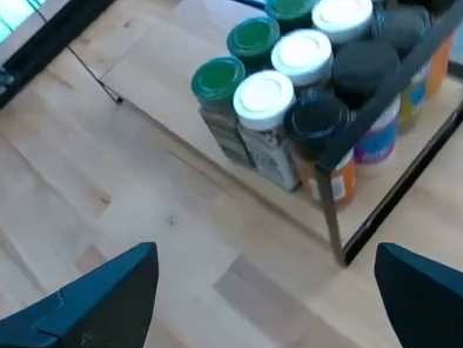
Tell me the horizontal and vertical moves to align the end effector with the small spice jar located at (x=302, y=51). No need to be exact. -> 4 centimetres right, 6 centimetres up.
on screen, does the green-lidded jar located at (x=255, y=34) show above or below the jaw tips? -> Above.
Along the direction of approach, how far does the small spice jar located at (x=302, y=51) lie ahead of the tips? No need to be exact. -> ~21 centimetres.
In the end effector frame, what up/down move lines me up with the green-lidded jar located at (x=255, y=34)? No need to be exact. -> 7 centimetres up.
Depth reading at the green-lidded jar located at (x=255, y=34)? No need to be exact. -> ~31 centimetres.
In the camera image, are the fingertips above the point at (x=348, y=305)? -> Yes.
